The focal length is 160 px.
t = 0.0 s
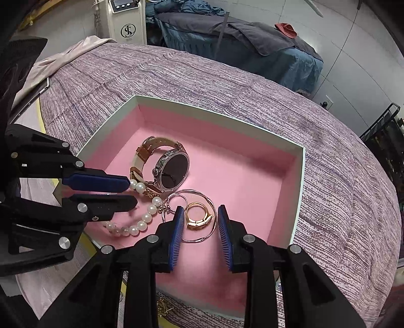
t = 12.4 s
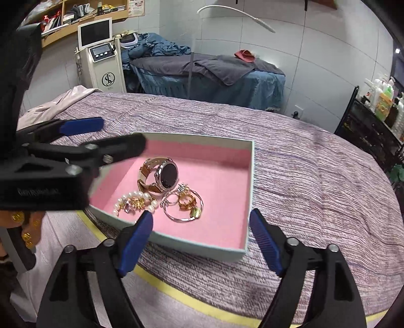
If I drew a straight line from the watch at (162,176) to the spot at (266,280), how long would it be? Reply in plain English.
Around 17.6 centimeters.

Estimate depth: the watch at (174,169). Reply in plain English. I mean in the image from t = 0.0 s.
The depth is 13.9 centimeters.

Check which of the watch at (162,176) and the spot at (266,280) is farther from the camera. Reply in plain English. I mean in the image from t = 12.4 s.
The more distant is the watch at (162,176).

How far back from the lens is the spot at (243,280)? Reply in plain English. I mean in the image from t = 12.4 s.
12.4 centimeters or so.

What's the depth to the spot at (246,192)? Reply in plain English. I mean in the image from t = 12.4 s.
20.1 centimeters from the camera.

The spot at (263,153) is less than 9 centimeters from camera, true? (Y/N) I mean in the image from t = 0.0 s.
N

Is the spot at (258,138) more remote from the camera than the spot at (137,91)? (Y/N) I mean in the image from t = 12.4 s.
N

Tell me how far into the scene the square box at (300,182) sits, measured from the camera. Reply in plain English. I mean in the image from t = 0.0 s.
I'd estimate 10.4 centimeters.

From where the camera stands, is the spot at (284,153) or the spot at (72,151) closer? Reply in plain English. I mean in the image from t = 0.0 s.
The spot at (284,153) is the nearer one.

